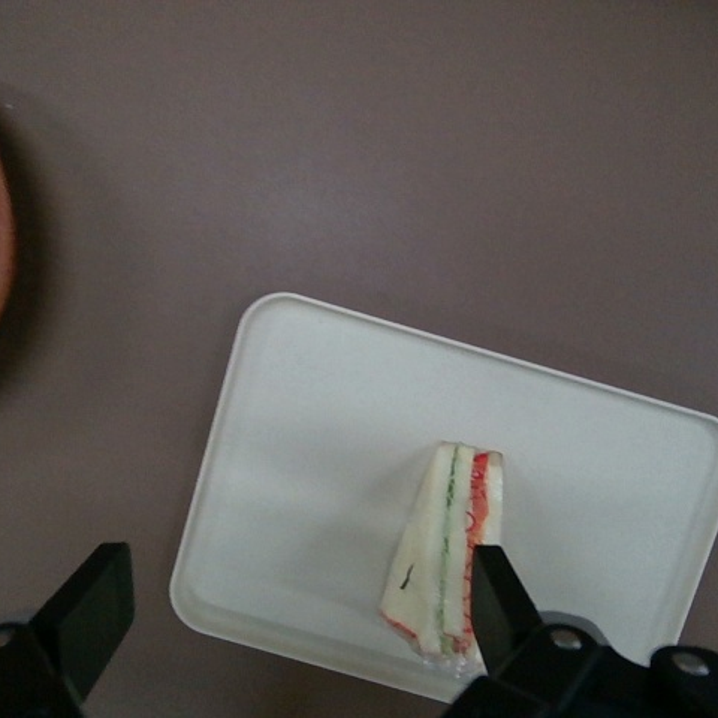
How much does the wrist need to advance for the fingertips to be even with the sandwich at (x=448, y=542)? roughly 211 mm
Where along the depth axis is the tray at (x=314, y=436), counting from the camera? roughly 433 mm
is the sandwich at (x=448, y=542) left of the jaws
Return a boolean. false
